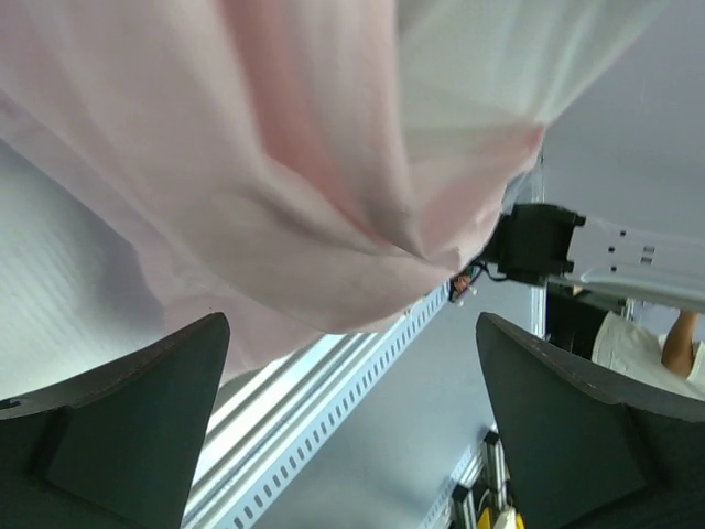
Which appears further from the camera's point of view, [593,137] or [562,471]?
[593,137]

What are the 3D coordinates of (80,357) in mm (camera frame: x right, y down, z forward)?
(-154, 48, 240)

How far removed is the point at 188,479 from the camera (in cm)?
11.6

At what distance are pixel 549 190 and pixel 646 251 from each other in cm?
40.8

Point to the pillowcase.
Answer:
[275, 165]

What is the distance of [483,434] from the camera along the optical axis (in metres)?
0.754

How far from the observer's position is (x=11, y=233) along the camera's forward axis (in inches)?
8.06

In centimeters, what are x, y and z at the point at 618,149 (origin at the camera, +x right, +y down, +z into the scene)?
(41.4, -19.2, 67.3)

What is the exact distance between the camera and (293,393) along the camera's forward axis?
1.224 ft

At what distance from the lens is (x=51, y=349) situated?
228 mm

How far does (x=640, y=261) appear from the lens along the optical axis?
401mm

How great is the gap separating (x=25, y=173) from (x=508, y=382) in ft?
0.754

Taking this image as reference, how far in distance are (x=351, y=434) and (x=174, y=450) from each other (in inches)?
14.84

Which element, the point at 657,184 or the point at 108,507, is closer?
the point at 108,507

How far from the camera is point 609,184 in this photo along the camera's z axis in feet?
2.334

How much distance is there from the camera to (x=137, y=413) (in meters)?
0.088

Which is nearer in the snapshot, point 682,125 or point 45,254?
point 45,254

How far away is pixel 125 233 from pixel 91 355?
7.3 centimetres
